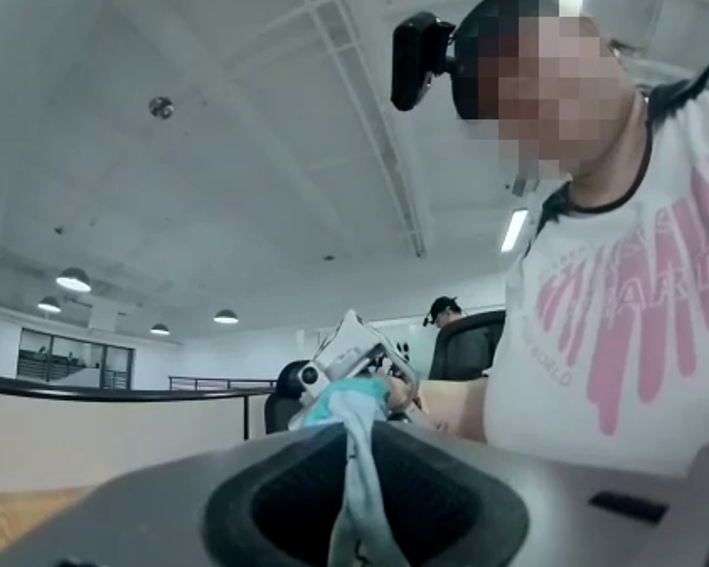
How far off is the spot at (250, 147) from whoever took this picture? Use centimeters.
267.3
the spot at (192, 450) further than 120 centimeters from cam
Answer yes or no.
no
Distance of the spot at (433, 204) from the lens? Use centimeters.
371.7
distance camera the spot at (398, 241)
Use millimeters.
4659
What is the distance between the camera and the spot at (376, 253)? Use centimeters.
507.5
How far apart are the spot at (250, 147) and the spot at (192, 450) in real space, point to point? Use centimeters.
301.4
